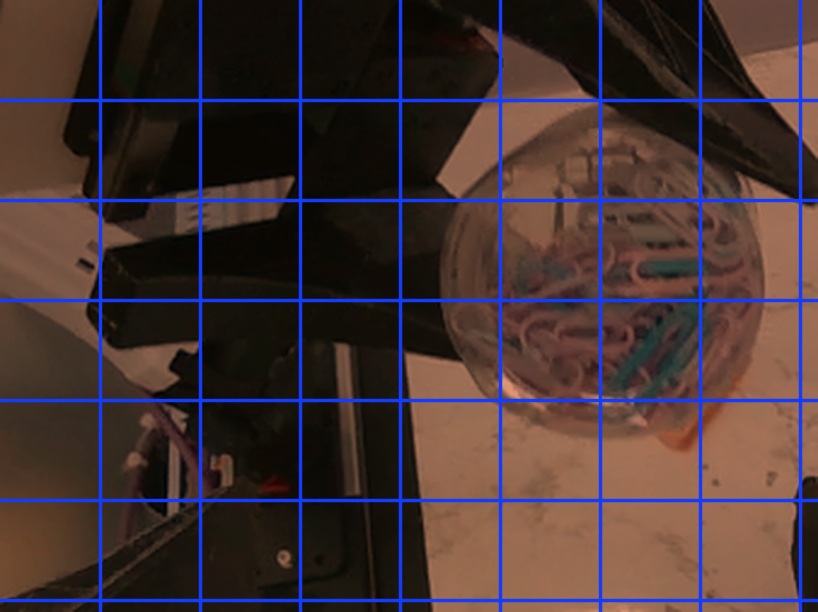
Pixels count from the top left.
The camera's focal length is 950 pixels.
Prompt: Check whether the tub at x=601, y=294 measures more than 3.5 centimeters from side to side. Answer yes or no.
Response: Yes

